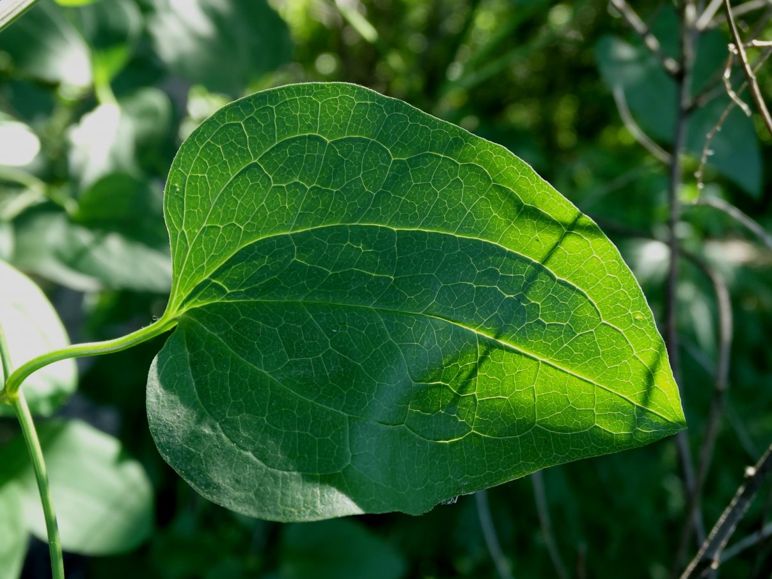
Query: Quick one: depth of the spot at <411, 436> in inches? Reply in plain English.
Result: 6.6 in from the camera.
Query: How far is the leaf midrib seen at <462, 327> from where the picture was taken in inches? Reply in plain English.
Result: Its depth is about 6.6 in.
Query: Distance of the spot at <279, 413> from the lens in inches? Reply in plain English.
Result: 6.7 in.
